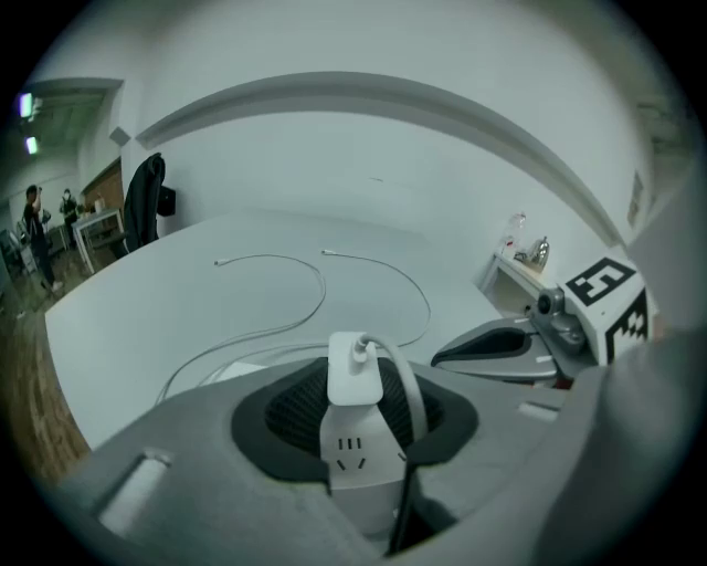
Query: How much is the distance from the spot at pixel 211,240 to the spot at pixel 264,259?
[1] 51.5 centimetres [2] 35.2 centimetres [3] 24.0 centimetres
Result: 3
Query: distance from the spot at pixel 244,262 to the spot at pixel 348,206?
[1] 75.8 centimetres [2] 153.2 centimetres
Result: 1
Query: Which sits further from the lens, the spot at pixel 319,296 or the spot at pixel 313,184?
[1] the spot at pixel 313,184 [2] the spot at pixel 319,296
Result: 1
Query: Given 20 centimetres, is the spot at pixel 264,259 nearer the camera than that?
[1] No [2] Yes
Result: 1
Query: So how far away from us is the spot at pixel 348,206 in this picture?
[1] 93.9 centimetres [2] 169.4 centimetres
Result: 1
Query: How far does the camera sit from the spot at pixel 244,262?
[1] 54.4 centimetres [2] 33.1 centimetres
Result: 2
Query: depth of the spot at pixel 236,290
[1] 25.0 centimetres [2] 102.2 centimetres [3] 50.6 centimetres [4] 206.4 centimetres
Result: 1
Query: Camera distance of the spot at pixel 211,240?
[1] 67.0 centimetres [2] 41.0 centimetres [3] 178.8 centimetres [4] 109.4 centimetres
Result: 2
